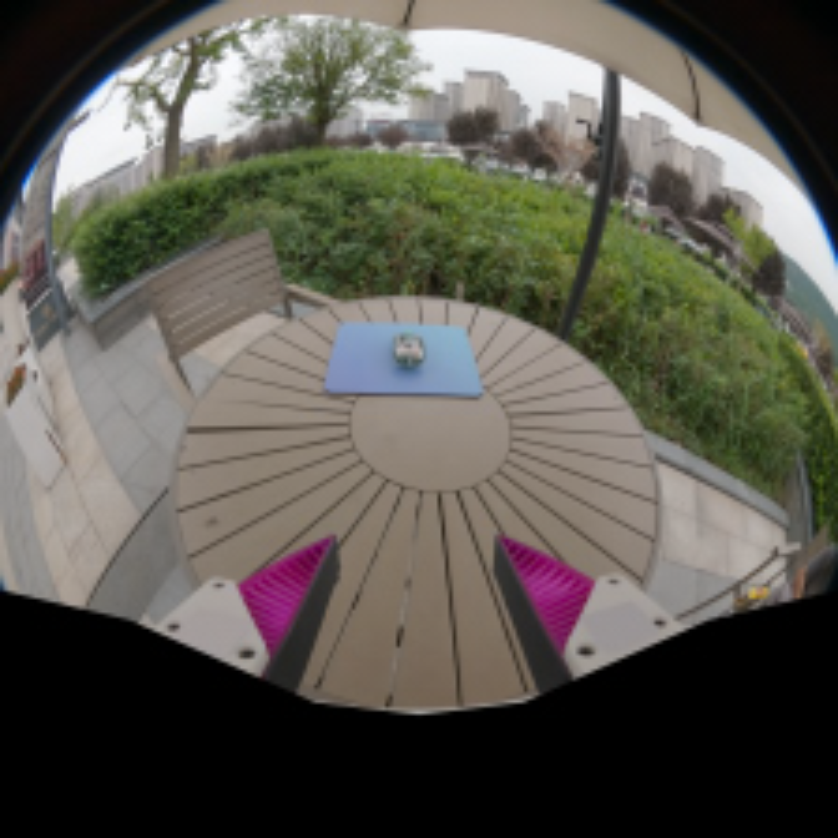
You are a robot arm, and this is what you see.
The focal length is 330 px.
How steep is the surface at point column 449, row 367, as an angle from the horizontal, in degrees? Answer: 1
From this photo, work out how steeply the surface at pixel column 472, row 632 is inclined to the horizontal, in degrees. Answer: 0
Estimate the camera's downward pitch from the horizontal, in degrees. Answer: 47
